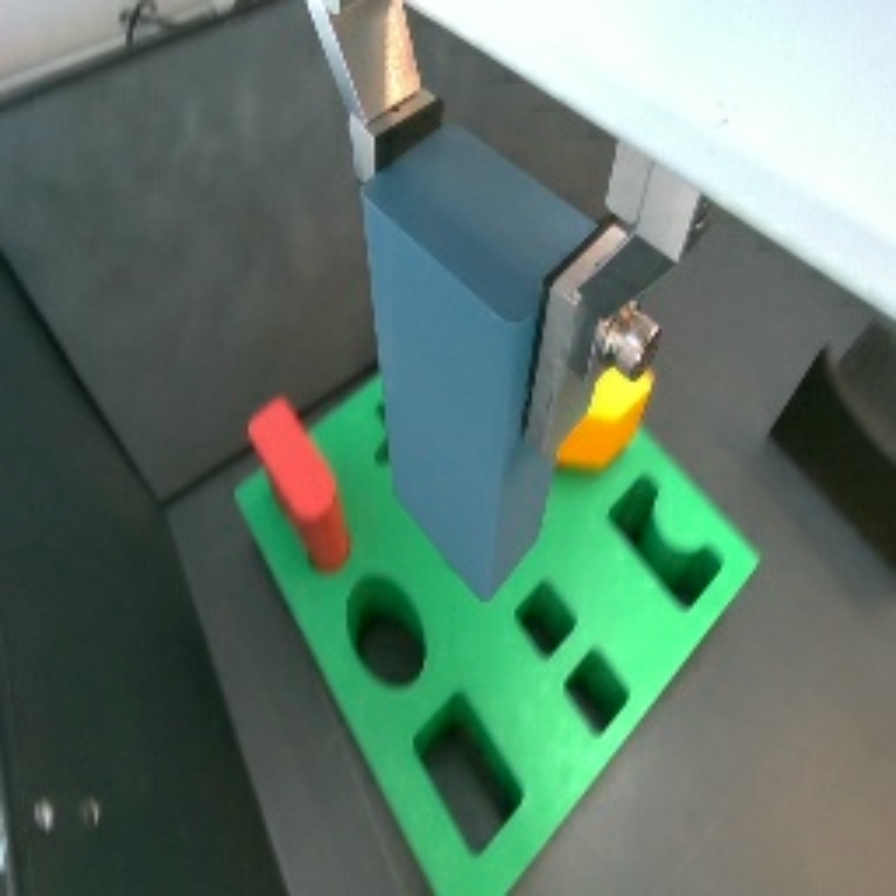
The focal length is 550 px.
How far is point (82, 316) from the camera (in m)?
0.36
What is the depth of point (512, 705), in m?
0.29
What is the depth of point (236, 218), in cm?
39.3
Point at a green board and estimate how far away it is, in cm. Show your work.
Position in the image: (519, 698)
Opposite edges: (343, 711), (667, 455)
Size in the image = √((667 − 343)² + (711 − 455)²) = 413 px
Real size ≈ 23.1 cm
Distance from the camera = focal length × real size ÷ size in the image = 550 × 23.1 ÷ 413 = 30.8 cm
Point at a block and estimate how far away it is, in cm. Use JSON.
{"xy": [463, 243], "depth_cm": 12.4}
